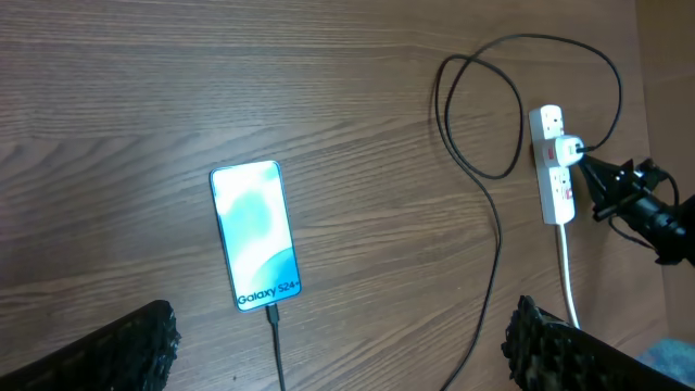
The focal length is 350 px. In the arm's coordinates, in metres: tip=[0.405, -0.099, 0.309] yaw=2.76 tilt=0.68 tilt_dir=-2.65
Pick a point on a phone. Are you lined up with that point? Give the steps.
Phone: at (247, 184)
Going straight down, the gripper lands at: (209, 239)
Error right in the picture ≈ 0.036 m
Error up in the picture ≈ 0.060 m
Picture right, in the arm's axes = (cos(yaw), sin(yaw)) = (cos(2.76), sin(2.76)) = (-0.928, 0.372)
Picture up, in the arm's axes = (-sin(yaw), cos(yaw)) = (-0.372, -0.928)
Move = error right · picture right + error up · picture up = 0.036 · (-0.928, 0.372) + 0.060 · (-0.372, -0.928) = (-0.056, -0.042) m
Target = tip + move = (0.405, -0.099) + (-0.056, -0.042) = (0.349, -0.141) m
Distance to move = √((-0.056)² + (-0.042)²) = 0.070 m
Lined up (within 0.02 m)? 0.070 ≥ 0.02, so no
